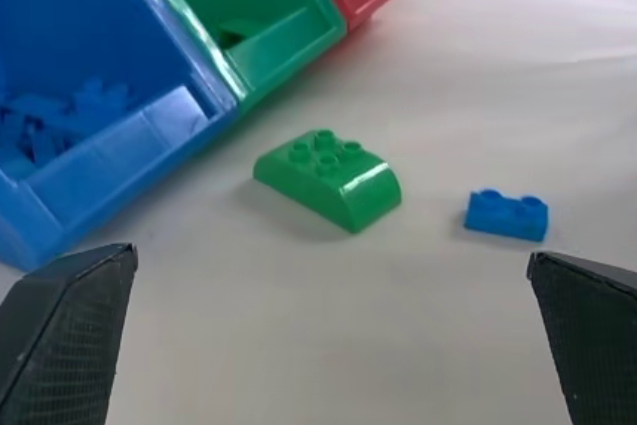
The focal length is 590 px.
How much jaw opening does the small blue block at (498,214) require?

1.6 cm

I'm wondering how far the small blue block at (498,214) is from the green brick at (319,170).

My estimate is 7.5 cm.

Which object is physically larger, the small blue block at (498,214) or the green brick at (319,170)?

It's the green brick.

